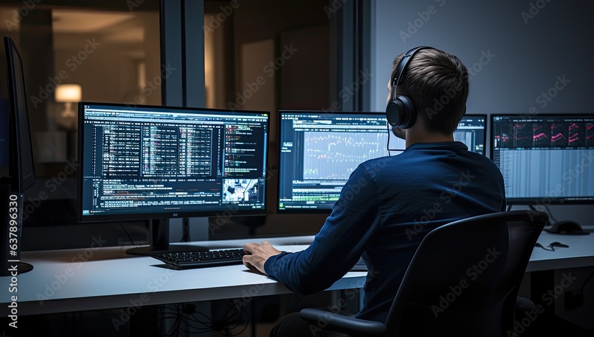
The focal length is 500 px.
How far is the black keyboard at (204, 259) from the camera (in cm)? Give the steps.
Edge pixels: (153, 257), (244, 252)
Physical size ≈ 28.7 cm
Size in pixels = √((244 - 153)² + (257 - 252)²) = 91 px
Depth = focal length × physical size / size in pixels = 500 × 28.7 / 91 = 157.7 cm
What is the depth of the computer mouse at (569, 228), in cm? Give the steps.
Edge pixels: (546, 231), (588, 231)
Physical size ≈ 18.5 cm
Size in pixels = 588 - 546 = 42 px
Depth = focal length × physical size / size in pixels = 500 × 18.5 / 42 = 220.2 cm
